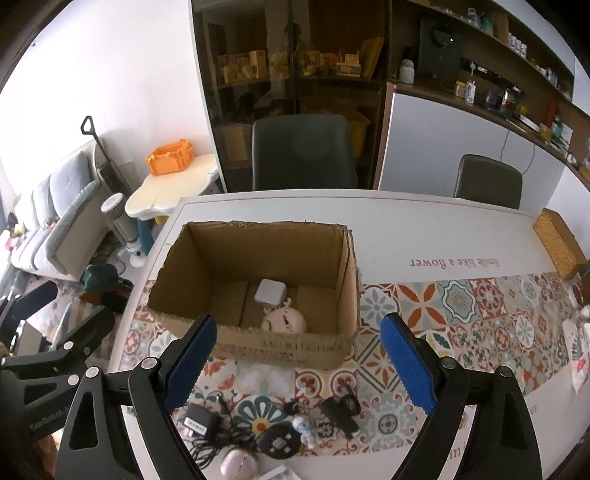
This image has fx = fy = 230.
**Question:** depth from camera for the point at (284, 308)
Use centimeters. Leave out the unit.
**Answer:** 34.8

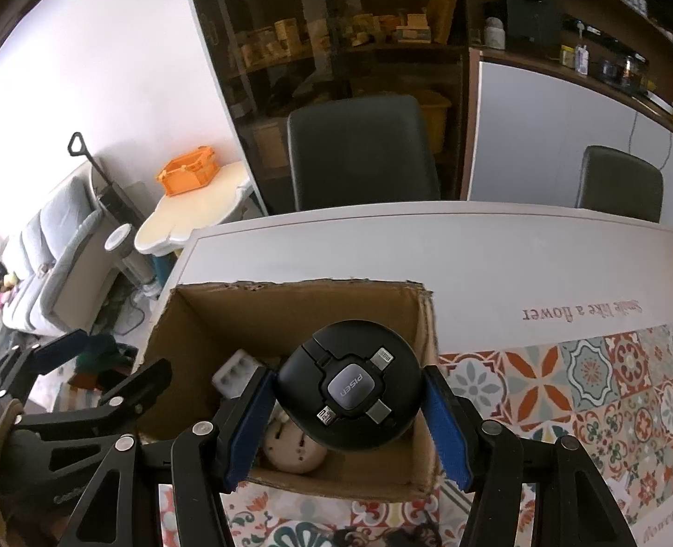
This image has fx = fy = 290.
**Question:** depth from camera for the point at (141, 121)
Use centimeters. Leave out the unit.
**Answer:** 116.3

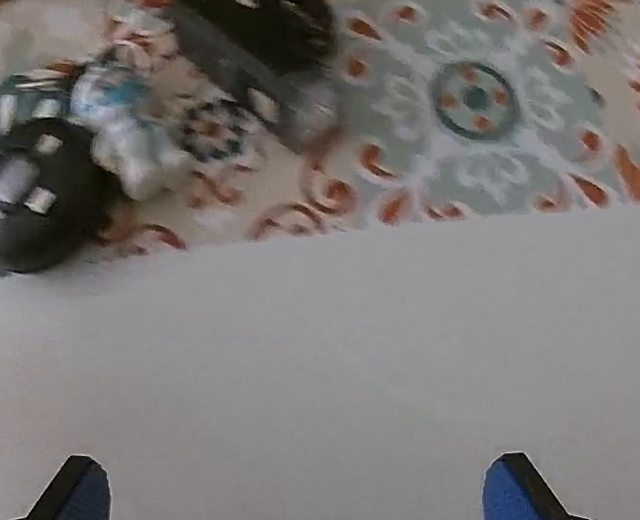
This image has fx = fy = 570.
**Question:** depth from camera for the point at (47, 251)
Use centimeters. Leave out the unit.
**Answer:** 16.6

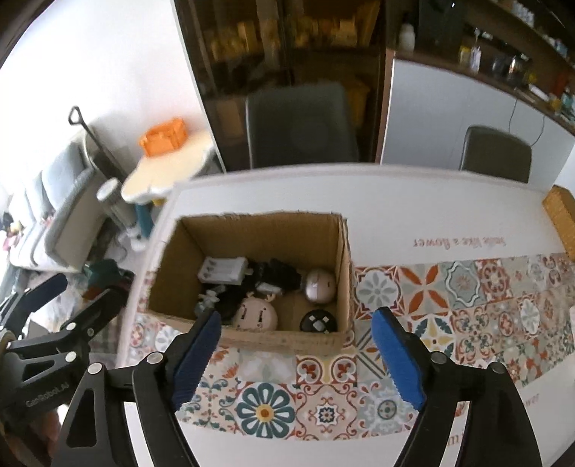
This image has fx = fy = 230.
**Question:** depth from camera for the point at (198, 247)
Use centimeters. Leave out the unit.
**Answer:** 36.4

